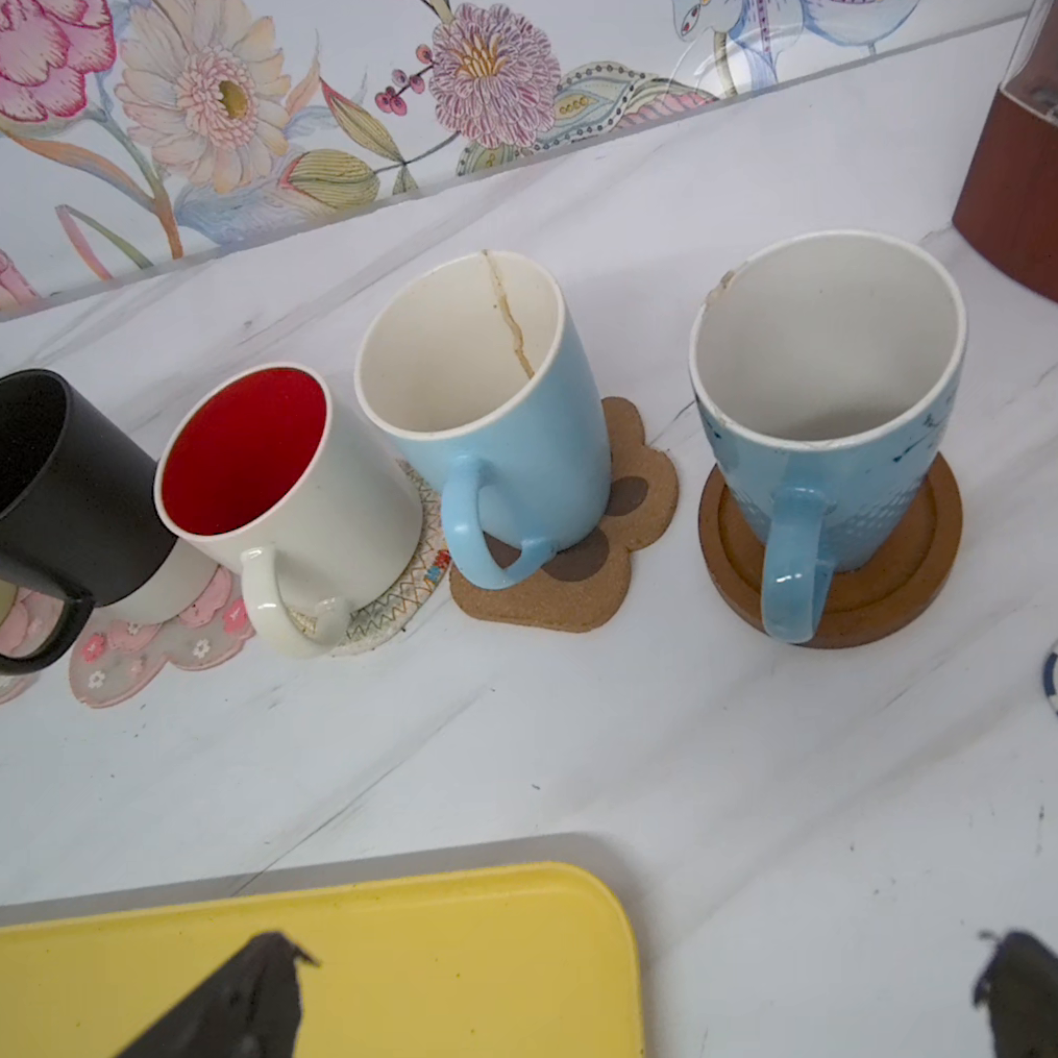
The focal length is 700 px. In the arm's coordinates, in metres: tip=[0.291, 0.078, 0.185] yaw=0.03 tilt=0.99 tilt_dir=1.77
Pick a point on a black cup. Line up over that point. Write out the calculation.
Black cup: pixel (38, 536)
Where the gripper would land: (751, 975)
Gap right in the image: about -0.284 m
Gap up in the image: about 0.159 m
Image right, in the arm's axes = (cos(yaw), sin(yaw)) = (cos(0.03), sin(0.03)) = (1.000, 0.030)
Image up, in the arm's axes = (-sin(yaw), cos(yaw)) = (-0.030, 1.000)
Move = gap right * image right + gap up * image up = -0.284 * (1.000, 0.030) + 0.159 * (-0.030, 1.000) = (-0.289, 0.150) m
Goal = tip + move = (0.291, 0.078) + (-0.289, 0.150) = (0.002, 0.228) m
Length of the move = sqrt((-0.289)^2 + 0.150^2) = 0.326 m
Lined up before the move (within 0.02 m)? 0.326 >= 0.02, so no
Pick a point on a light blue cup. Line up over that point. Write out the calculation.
Light blue cup: pixel (475, 384)
Where the gripper would land: (751, 975)
Gap right in the image: about -0.096 m
Gap up in the image: about 0.216 m
Image right, in the arm's axes = (cos(yaw), sin(yaw)) = (cos(0.03), sin(0.03)) = (1.000, 0.030)
Image up, in the arm's axes = (-sin(yaw), cos(yaw)) = (-0.030, 1.000)
Move = gap right * image right + gap up * image up = -0.096 * (1.000, 0.030) + 0.216 * (-0.030, 1.000) = (-0.102, 0.213) m
Goal = tip + move = (0.291, 0.078) + (-0.102, 0.213) = (0.189, 0.291) m
Length of the move = sqrt((-0.102)^2 + 0.213^2) = 0.236 m
Lined up before the move (within 0.02 m)? 0.236 >= 0.02, so no
